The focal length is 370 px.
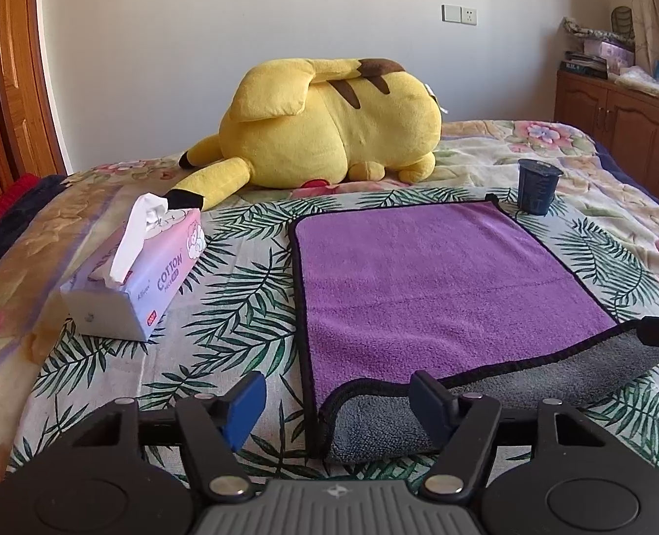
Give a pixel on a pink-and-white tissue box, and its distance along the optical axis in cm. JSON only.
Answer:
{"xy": [140, 287], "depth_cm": 26.9}

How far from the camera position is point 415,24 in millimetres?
1319

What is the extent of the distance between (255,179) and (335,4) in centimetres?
120.5

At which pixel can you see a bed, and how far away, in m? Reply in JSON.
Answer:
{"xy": [595, 209], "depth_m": 0.522}

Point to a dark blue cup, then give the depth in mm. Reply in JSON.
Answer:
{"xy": [537, 186], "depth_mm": 432}

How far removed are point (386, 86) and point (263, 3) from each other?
110.0 centimetres

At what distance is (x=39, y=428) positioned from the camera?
0.654 ft

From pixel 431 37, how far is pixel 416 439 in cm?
168.2

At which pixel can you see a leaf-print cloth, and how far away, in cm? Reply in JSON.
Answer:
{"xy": [237, 297], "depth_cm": 32.7}

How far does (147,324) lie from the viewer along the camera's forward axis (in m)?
0.279

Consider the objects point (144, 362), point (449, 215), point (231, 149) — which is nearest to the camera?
point (144, 362)

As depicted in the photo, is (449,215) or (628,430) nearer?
(628,430)

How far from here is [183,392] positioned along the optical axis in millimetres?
231

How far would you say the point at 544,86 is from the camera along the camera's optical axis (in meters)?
1.483

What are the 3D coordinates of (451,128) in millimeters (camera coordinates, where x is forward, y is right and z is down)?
(852, 308, -361)

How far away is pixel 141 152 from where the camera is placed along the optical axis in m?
1.505

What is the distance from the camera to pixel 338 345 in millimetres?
261

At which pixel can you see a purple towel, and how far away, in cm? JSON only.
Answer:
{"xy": [433, 278], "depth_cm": 32.8}

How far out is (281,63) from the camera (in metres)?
0.532

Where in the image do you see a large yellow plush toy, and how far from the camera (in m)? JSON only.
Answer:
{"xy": [331, 127], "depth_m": 0.564}

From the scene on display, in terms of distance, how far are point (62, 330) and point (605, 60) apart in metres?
2.023

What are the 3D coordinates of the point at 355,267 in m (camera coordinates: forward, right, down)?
(0.350, 0.025, 0.000)

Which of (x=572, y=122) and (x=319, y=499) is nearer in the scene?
(x=319, y=499)
